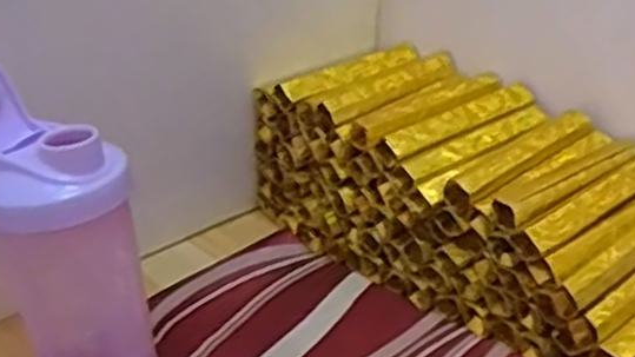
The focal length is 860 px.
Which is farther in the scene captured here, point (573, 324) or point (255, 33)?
point (255, 33)

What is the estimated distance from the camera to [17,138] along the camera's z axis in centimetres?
51.8

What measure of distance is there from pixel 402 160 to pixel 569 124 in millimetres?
123

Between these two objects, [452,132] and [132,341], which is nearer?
[132,341]

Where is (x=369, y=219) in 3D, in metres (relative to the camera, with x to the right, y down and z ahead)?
(0.039, 0.031, 0.640)

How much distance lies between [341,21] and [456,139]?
0.610ft

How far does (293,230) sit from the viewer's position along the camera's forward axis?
2.308 ft

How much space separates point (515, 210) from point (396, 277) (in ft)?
0.436

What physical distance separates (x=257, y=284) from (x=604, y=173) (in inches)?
10.47

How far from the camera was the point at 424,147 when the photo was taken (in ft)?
1.978

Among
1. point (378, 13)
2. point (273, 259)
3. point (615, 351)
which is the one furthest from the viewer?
point (378, 13)

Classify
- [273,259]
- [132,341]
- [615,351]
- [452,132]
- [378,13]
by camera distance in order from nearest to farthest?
[615,351], [132,341], [452,132], [273,259], [378,13]

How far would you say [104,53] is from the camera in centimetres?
58.3

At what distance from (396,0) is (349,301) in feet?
0.920

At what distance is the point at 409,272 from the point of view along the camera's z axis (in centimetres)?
61.2

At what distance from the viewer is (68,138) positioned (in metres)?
0.496

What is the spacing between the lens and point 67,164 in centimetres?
49.8

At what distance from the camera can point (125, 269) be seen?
1.727ft

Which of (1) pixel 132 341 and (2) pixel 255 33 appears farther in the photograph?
(2) pixel 255 33

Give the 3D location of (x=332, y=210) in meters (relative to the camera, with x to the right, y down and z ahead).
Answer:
(0.012, 0.024, 0.661)

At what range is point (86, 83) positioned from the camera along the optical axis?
600 mm

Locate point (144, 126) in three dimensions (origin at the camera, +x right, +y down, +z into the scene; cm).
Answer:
(-13.6, -4.1, 69.1)

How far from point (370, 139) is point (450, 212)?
0.082m
